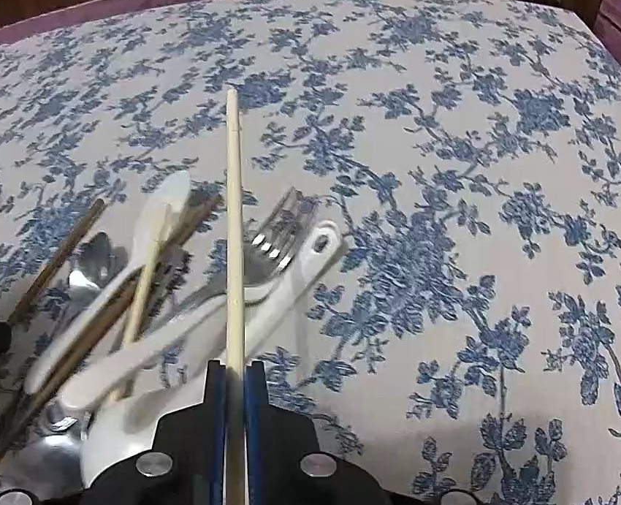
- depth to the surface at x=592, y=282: 21.1 cm
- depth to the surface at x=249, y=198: 27.1 cm
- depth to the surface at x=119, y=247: 25.5 cm
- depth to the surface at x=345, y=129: 31.0 cm
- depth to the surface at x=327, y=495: 6.8 cm
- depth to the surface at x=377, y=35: 41.4 cm
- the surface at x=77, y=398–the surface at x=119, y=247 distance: 14.7 cm
